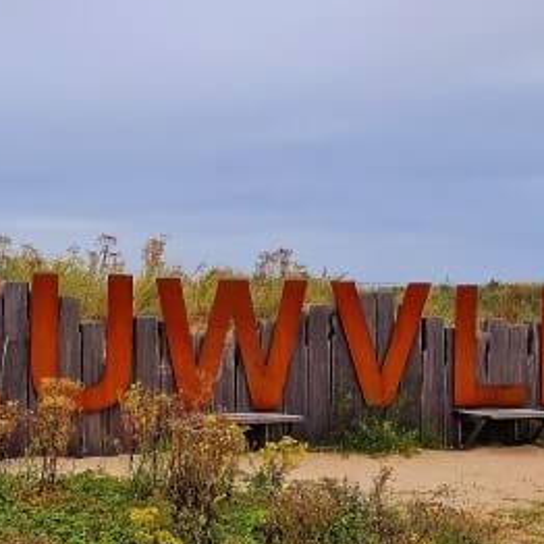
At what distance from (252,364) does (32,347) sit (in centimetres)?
243

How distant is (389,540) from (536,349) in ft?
25.2

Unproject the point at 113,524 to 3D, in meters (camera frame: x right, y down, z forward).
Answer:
(-1.00, 1.58, 7.70)

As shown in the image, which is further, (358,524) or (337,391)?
(337,391)

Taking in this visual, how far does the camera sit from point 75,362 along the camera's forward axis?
1217cm

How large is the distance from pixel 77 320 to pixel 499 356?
5.18 meters

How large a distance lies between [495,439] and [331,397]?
93.2 inches

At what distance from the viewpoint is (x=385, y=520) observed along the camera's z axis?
802cm

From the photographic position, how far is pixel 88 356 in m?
12.2

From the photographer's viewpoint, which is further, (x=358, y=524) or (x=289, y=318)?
(x=289, y=318)

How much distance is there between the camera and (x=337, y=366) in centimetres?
1353

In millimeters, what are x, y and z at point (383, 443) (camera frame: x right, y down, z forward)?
(1176, 1835, 13389)

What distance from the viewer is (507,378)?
577 inches

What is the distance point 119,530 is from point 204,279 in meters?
9.70

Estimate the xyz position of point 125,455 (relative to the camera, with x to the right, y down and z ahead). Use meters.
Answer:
(-1.44, 1.81, 12.07)

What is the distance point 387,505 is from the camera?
9317 mm

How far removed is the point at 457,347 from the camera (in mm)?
14238

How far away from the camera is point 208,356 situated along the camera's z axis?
12681 millimetres

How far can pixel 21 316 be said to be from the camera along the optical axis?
39.1 ft

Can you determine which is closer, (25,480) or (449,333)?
(25,480)

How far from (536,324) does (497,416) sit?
1.52 m
